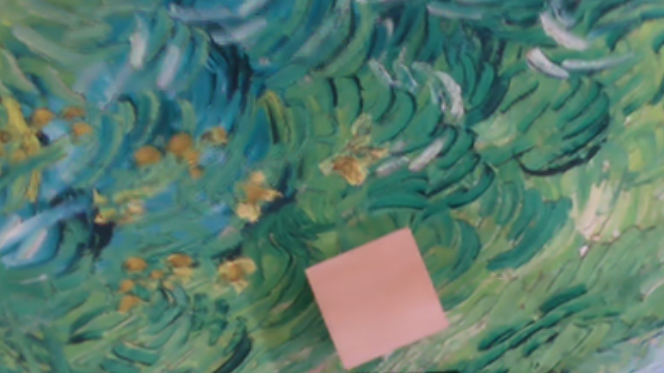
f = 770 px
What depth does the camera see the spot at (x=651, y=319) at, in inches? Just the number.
17.9
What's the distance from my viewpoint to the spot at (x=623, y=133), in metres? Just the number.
0.463
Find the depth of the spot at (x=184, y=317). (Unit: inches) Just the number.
18.8
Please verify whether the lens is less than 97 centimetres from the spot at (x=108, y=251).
yep
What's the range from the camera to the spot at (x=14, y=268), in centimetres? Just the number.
48.8
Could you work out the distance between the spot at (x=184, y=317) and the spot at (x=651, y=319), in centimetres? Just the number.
28.5
